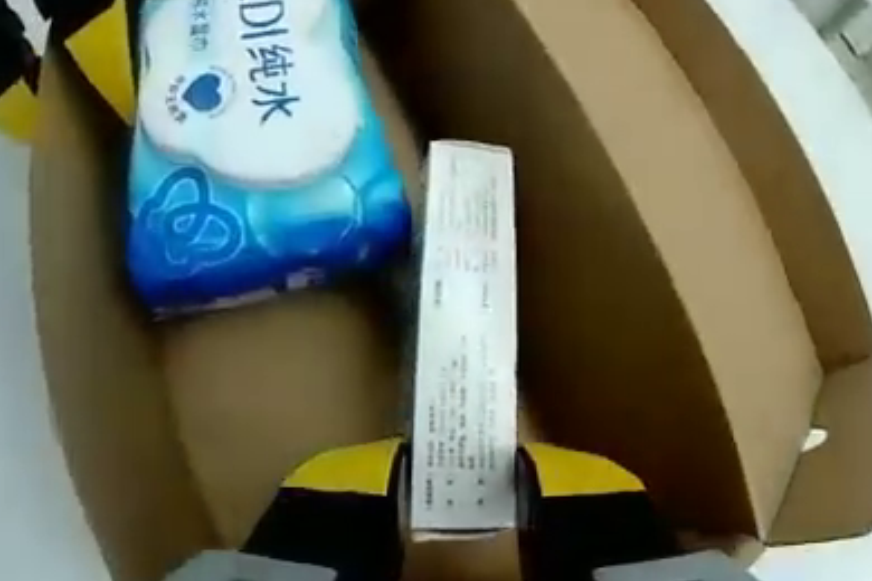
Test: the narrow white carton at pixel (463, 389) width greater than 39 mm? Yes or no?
No

